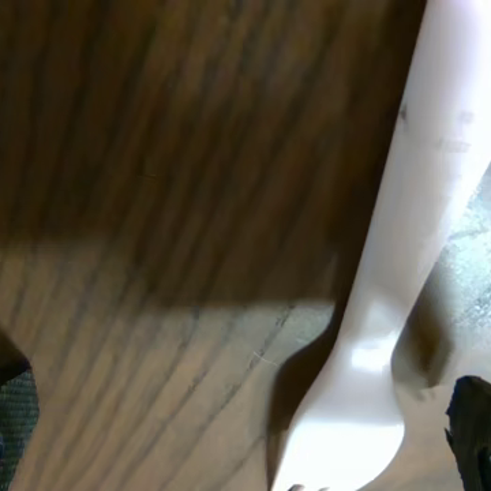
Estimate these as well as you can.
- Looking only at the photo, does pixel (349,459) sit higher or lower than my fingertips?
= Lower.
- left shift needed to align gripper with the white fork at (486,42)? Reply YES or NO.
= NO.
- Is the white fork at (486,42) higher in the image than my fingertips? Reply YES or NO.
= YES.
